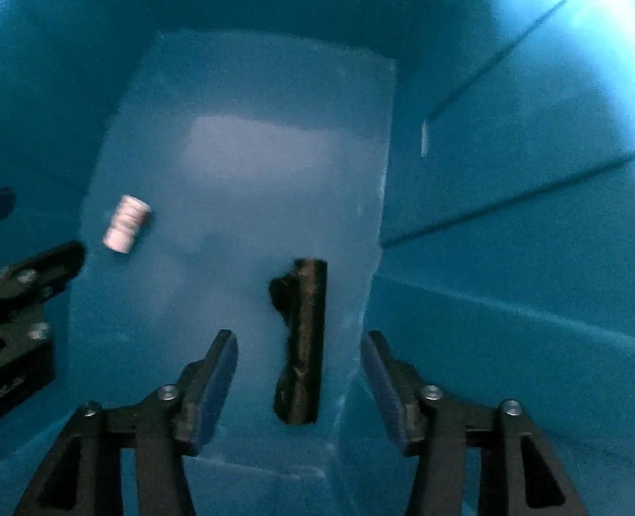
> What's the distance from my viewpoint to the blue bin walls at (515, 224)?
~10.7 centimetres
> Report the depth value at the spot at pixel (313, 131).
~25.3 centimetres
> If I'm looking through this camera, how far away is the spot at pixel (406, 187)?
~22.0 centimetres
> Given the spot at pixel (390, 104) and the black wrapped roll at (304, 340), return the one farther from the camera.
The spot at pixel (390, 104)
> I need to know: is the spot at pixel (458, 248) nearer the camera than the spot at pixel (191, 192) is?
Yep
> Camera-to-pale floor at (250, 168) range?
~24.3 centimetres
